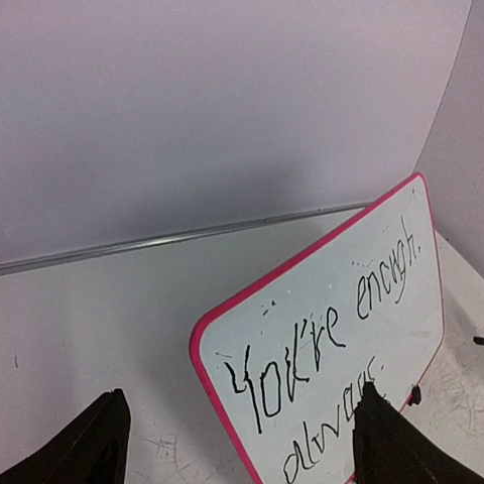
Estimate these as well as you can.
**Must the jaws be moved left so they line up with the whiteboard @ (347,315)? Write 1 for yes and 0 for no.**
0

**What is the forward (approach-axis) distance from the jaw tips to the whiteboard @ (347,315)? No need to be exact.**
7in

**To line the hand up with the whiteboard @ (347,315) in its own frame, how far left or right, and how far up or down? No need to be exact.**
right 4in / down 5in

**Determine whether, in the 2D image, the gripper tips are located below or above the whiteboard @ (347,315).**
below

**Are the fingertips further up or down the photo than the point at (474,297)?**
down

